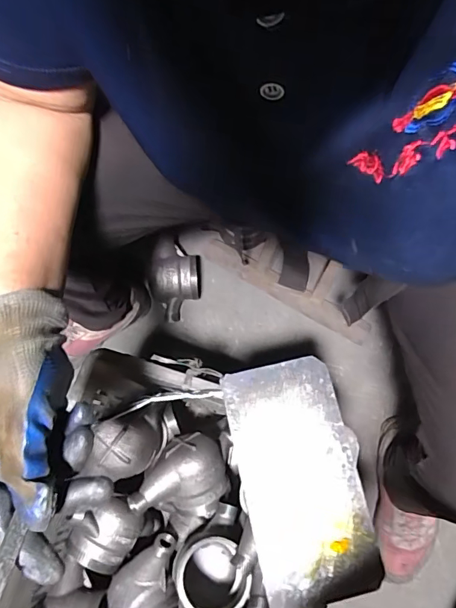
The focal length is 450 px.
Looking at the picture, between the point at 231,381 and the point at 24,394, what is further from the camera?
the point at 231,381

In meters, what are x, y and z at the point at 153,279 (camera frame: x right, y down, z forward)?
(-0.124, -0.041, 0.745)

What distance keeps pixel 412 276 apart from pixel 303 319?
515 mm

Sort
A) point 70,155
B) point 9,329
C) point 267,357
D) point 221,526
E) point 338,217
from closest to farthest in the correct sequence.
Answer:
point 338,217
point 9,329
point 70,155
point 221,526
point 267,357

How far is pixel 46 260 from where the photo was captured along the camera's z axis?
31.5 cm

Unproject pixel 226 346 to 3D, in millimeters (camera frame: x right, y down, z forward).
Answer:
(-3, 74, 783)

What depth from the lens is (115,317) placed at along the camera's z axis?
0.697m

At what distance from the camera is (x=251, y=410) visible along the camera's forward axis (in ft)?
1.570

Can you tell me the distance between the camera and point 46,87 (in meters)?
0.318

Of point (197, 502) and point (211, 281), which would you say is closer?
point (197, 502)

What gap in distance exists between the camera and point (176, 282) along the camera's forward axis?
2.435 ft

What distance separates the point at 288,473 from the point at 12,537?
280 mm

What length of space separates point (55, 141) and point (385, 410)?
2.087ft

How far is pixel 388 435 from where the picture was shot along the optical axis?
68.5cm

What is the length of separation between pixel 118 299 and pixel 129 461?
0.832 ft

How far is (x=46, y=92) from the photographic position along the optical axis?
12.68 inches

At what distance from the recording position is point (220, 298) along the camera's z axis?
0.817m

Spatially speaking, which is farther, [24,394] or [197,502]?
[197,502]

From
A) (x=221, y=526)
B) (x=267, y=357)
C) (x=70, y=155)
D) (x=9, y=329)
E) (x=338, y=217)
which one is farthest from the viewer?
(x=267, y=357)

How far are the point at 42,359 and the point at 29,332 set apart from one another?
0.019m

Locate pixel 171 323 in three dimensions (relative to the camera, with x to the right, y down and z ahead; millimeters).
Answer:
(-99, 36, 794)

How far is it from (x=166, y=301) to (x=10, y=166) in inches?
18.15

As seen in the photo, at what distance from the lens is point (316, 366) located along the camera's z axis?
49.6cm
